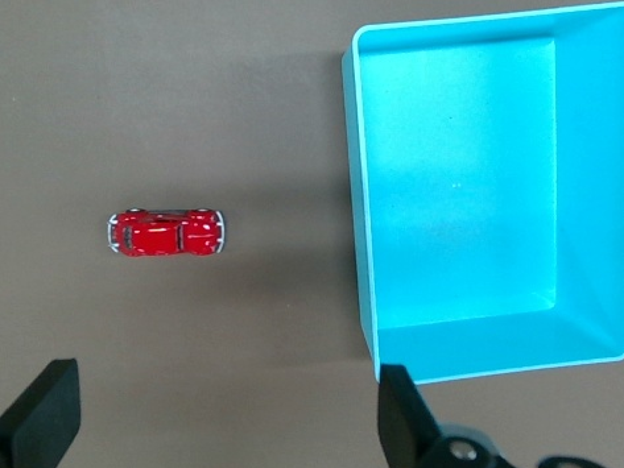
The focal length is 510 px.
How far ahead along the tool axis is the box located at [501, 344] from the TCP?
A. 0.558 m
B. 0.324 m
B
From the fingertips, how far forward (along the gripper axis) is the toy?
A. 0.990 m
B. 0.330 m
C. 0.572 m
B
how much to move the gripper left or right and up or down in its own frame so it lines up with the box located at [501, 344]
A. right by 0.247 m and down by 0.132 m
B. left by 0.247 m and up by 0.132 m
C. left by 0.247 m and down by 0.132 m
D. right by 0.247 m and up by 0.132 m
A
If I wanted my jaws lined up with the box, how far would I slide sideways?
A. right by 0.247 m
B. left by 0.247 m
A
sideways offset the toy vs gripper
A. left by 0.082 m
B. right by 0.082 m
A
